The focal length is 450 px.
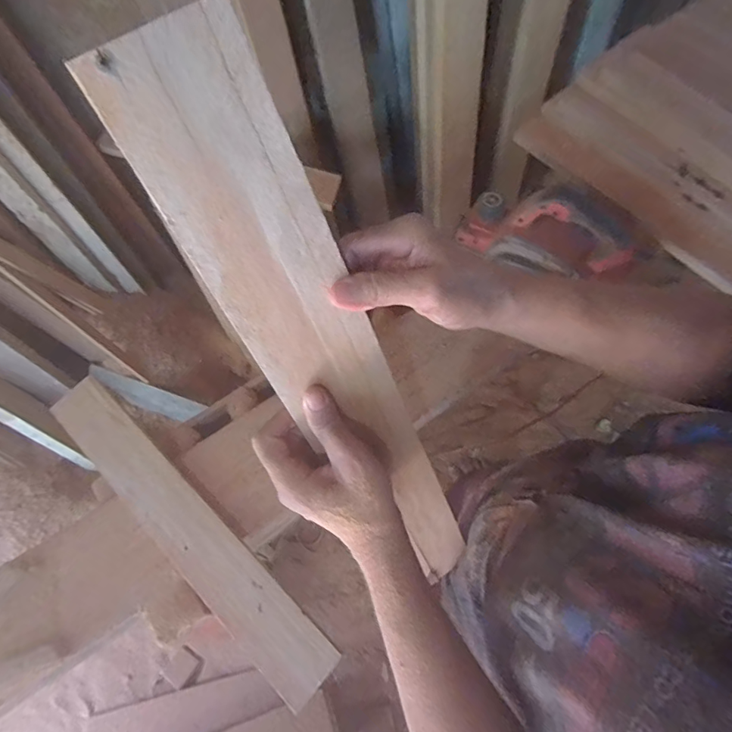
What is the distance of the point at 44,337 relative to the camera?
3.234 ft

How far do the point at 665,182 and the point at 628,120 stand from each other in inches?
5.04

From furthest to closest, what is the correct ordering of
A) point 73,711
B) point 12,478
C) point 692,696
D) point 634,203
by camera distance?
point 73,711 → point 12,478 → point 634,203 → point 692,696

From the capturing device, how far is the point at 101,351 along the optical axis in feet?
3.490

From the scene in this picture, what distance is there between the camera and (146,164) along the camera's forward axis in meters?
0.232

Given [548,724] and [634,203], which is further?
[634,203]

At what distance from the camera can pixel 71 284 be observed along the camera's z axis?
975 mm

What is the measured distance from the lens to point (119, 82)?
21.2cm

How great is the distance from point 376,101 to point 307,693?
4.459 ft

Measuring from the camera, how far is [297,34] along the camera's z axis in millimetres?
919

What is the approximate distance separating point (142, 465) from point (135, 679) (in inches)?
34.76

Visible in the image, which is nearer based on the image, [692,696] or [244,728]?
[692,696]

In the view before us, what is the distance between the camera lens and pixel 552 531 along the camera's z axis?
38.2cm

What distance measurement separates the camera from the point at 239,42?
0.222 meters

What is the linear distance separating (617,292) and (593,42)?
52.43 inches

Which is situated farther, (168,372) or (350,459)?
(168,372)

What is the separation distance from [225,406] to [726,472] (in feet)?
2.126

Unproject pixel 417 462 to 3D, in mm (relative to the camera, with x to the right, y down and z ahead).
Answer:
(48, 90, 433)

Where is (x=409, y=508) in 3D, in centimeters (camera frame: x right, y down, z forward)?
(4.3, 14.1, 46.0)

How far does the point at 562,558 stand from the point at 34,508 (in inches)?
47.68

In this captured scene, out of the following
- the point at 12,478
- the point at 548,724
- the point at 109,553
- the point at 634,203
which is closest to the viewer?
the point at 548,724

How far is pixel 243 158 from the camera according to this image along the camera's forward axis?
250 millimetres

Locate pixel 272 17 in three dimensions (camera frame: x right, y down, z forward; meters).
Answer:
(-0.177, -0.662, 0.822)
